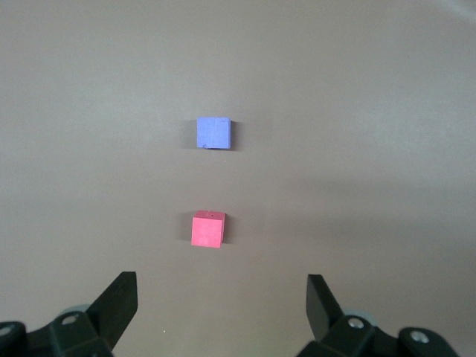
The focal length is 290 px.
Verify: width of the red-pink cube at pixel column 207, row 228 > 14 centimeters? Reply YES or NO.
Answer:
NO
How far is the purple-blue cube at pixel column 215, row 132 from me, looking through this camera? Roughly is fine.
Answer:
56 centimeters
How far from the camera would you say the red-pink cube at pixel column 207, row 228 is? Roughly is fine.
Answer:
59 centimeters
